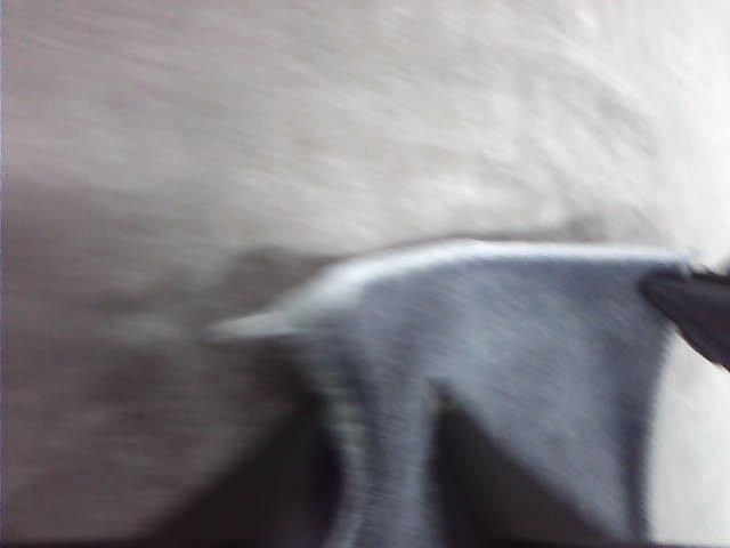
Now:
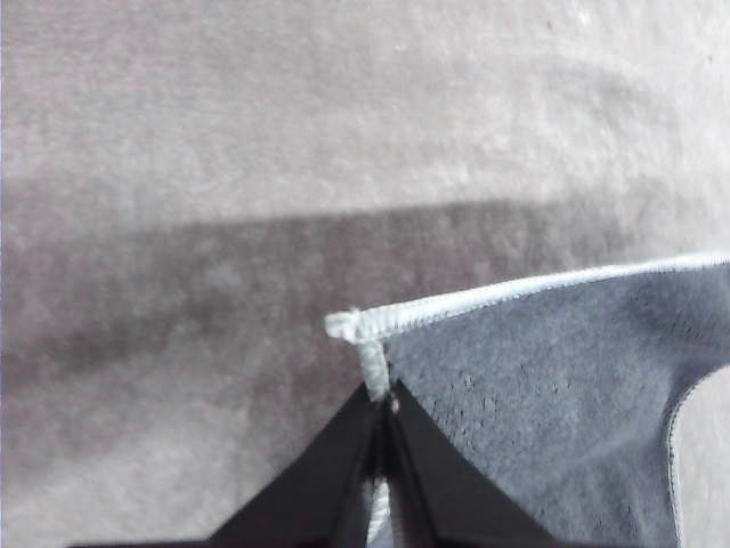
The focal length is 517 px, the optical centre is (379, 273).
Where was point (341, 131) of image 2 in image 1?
[333, 118]
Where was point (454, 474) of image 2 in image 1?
on the gripper
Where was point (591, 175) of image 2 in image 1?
[585, 199]
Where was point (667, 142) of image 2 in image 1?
[647, 168]
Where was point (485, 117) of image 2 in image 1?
[493, 120]
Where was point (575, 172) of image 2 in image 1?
[572, 195]
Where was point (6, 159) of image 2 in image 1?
out of view
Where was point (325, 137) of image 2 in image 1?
[312, 124]
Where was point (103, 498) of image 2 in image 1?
out of view
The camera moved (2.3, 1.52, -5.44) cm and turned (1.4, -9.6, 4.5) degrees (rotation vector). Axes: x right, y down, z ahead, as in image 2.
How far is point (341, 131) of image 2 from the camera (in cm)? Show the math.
Match in image 1: (333, 118)
Lens distortion: small
Without the rotation = (333, 118) rotated by (-1.4, 9.6, -4.5) degrees = (408, 133)
Shift in x = 408 − 341 = 67 px
Pixels from centre = 408 − 379 = 29 px
Depth = (focal length × move right − pixels from centre × move ahead) / shift = (517 × 2.3 − 29 × (-5.44)) / 67 = (1189.1 − (-157.76)) / 67 = 1346.86 / 67 = 20.1 cm
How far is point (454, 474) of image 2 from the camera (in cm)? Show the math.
Match in image 1: it moves with the camera, so can't triangulate
Depth ≈ 8.3 cm
